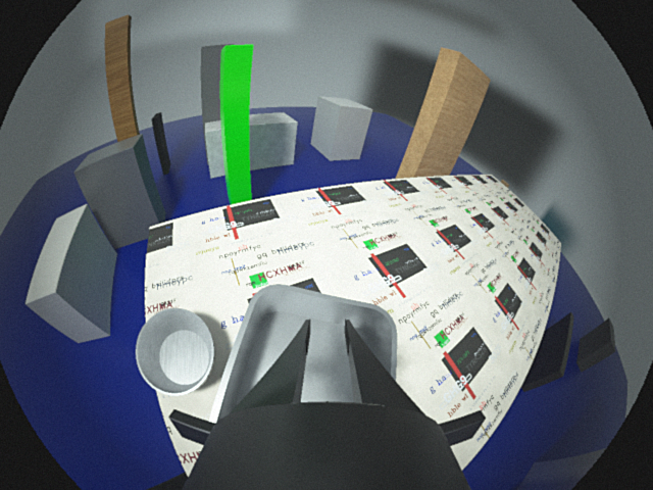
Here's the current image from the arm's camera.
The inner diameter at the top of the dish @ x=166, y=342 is 110 millimeters.
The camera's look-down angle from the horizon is 47 degrees.
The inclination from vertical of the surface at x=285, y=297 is 0 degrees.
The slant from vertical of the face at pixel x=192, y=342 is 90 degrees.
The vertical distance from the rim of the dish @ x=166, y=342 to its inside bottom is 36 millimeters.
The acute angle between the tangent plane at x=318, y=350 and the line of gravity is 90 degrees.
